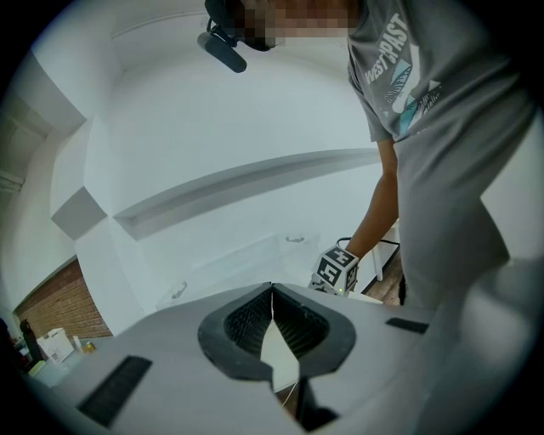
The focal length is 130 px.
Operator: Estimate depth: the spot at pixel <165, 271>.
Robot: 0.604 m from the camera.
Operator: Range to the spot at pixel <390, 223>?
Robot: It's 0.255 m away.
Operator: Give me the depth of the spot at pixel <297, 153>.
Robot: Estimated at 0.742 m.
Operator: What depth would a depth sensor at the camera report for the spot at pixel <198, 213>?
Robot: The camera is 0.689 m from the spot at pixel <198, 213>.
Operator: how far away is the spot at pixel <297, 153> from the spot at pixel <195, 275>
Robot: approx 0.970 m
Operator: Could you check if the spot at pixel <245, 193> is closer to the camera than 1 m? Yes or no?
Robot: yes
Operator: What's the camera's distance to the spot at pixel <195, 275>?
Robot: Around 0.657 m.
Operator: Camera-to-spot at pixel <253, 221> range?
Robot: Looks like 0.786 m.
